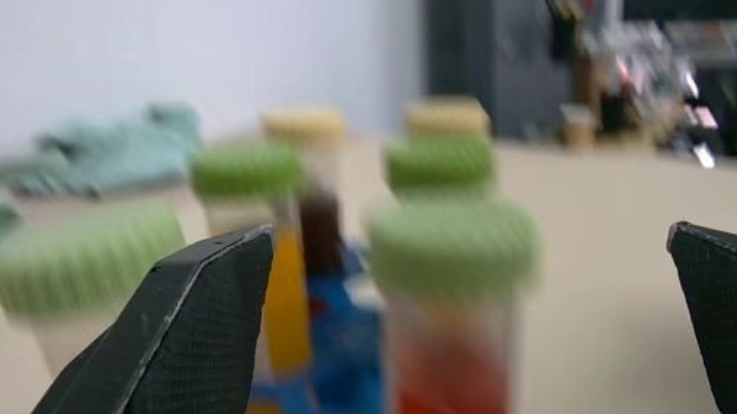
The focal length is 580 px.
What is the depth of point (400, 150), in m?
0.173
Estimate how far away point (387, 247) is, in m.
0.111
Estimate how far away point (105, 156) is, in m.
0.586
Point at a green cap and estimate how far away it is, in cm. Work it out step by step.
Pixel: (436, 250)
Edges: (371, 249), (538, 249)
Apparent size = 538 - 371 = 167 px
Real size ~ 3.3 cm
Distance = focal length * real size / apparent size = 580 * 3.3 / 167 = 11.5 cm
